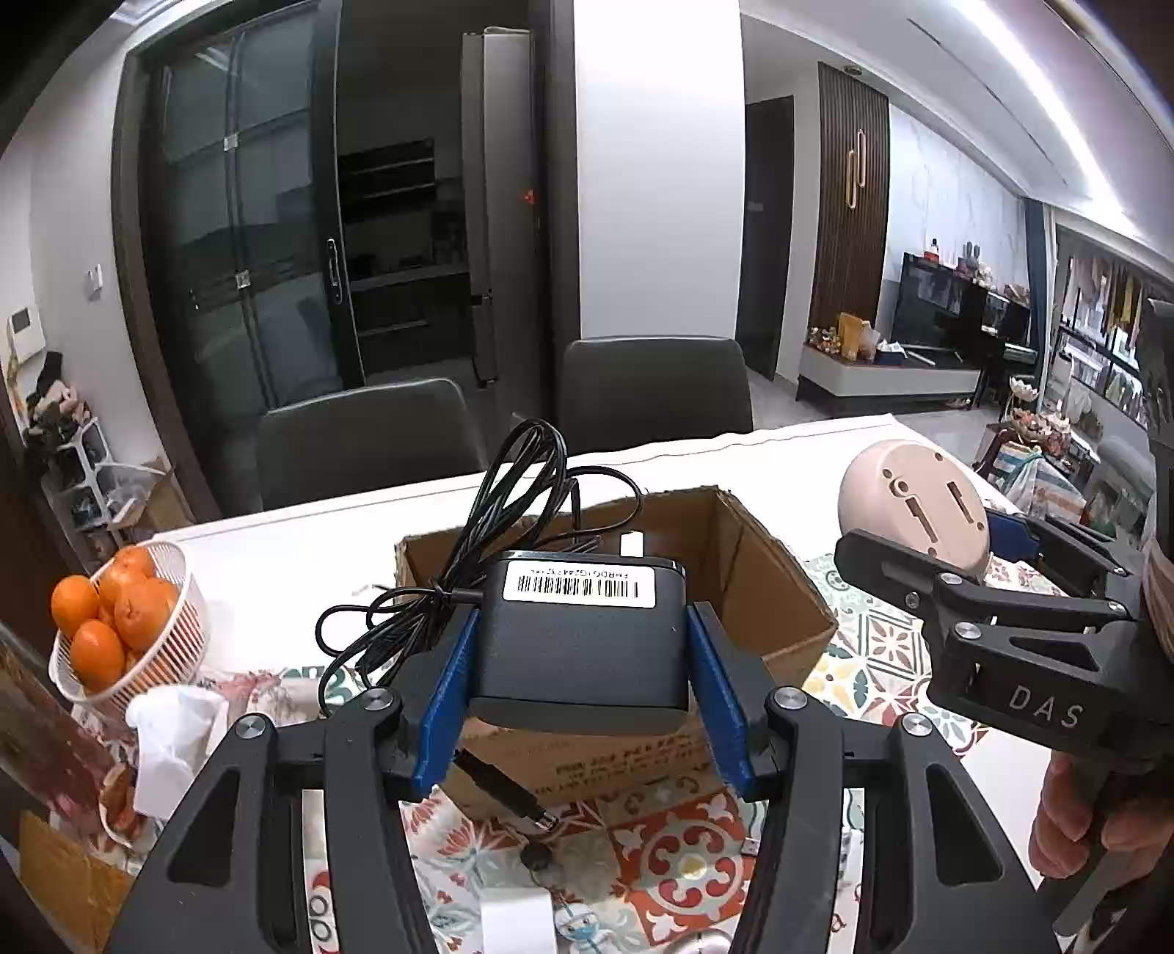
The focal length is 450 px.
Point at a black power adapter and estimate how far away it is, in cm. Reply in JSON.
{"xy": [584, 635], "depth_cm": 10.0}
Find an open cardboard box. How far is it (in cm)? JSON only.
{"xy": [764, 580], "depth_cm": 28.6}
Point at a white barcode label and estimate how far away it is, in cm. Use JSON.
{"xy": [580, 585], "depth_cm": 10.7}
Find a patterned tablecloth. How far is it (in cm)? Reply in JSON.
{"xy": [676, 859], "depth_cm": 22.8}
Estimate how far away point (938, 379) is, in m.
2.41
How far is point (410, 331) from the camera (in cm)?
292.2
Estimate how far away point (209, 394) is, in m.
1.18
